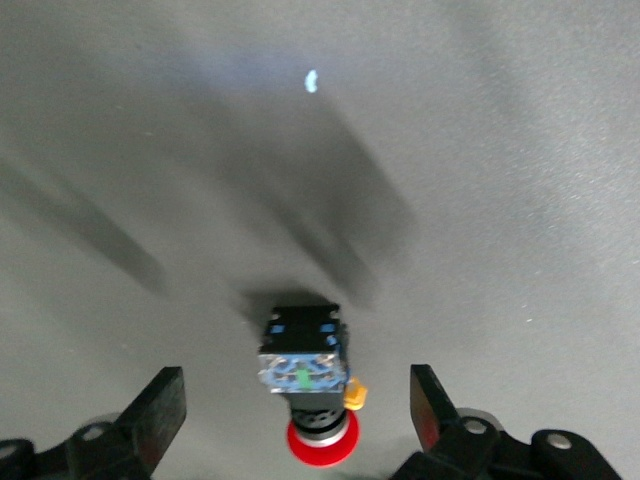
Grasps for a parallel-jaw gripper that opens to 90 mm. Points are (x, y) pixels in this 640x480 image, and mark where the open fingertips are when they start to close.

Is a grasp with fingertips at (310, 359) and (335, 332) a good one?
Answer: No

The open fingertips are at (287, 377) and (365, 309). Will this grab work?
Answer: Yes

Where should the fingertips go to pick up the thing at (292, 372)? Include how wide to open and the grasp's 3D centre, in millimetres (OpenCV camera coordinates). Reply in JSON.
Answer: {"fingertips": [[244, 335], [390, 356]], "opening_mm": 70, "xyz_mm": [-3, 48, 183]}

